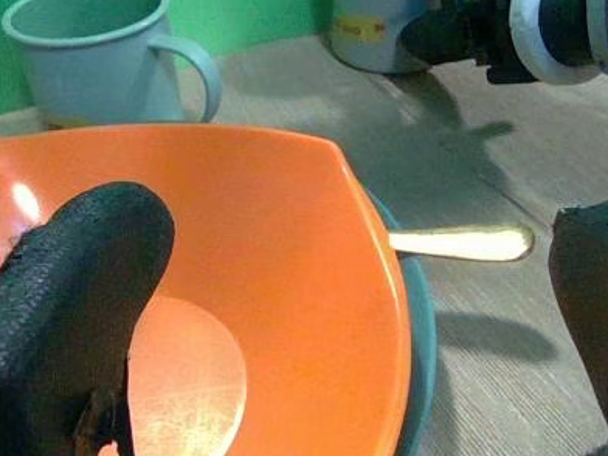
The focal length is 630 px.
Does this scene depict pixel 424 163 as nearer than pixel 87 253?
No

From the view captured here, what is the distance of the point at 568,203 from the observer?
0.32 m

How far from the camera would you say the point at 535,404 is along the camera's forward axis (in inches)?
9.20

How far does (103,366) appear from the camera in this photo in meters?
0.08

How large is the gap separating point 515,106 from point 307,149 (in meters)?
0.20

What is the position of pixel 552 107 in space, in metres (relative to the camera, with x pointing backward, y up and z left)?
(-0.388, 0.074, -0.153)

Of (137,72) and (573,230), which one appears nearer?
(573,230)

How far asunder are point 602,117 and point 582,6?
140 millimetres

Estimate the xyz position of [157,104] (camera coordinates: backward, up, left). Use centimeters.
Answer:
(-32.4, 6.3, 7.5)

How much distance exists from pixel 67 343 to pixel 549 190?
0.30 m

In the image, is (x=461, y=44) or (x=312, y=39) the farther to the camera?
(x=312, y=39)

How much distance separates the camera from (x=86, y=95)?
307mm

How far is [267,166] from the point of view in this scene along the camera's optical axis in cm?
24.8

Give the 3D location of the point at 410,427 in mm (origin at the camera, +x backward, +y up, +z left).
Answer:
(-192, -58, -31)

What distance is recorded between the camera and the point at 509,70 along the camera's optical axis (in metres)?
0.32

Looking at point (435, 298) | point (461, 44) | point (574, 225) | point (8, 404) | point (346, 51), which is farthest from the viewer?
point (346, 51)

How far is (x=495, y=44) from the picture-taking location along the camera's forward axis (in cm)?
31.3

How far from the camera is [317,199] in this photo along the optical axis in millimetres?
235

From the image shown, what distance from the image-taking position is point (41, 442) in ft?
0.21

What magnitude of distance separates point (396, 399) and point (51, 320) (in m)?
0.12

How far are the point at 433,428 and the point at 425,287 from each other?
48mm

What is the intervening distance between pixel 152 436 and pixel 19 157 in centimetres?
12.3

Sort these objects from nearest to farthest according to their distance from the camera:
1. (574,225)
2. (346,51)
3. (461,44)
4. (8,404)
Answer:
(8,404)
(574,225)
(461,44)
(346,51)
